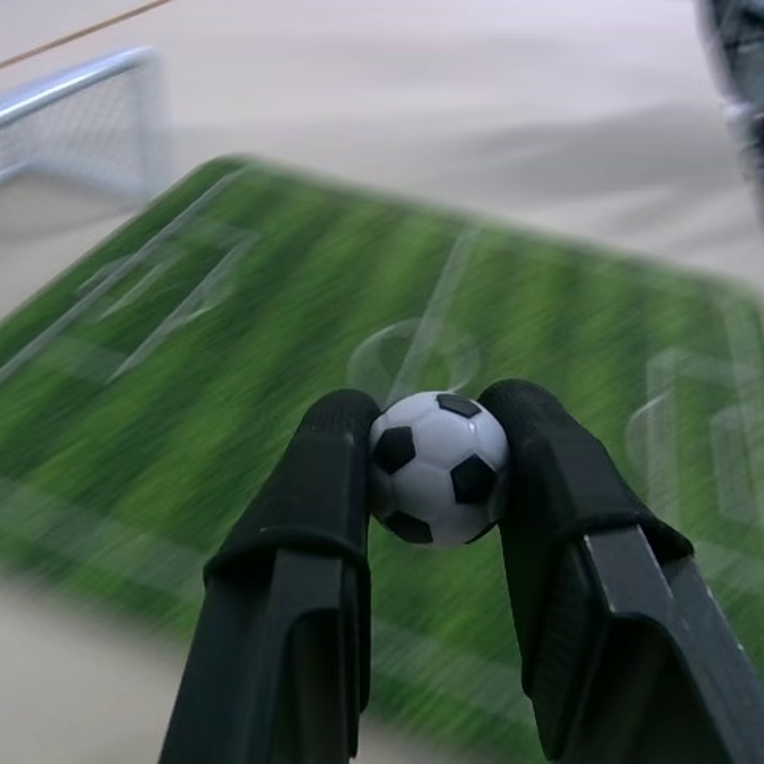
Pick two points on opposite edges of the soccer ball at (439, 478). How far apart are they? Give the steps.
Real span ≈ 2.1 cm
Opposite edges: (439, 392), (439, 545)
Span in pixels = 545 − 392 = 153 px
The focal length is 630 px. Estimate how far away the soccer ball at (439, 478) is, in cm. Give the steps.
Depth = focal length × real span ÷ span in pixels = 630 × 2.1 ÷ 153 = 8.6 cm
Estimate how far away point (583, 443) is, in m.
0.076
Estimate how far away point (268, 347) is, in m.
0.203
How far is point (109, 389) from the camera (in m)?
0.184
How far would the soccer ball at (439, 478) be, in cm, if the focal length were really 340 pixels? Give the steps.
Depth = focal length × real span ÷ span in pixels = 340 × 2.1 ÷ 153 = 4.7 cm
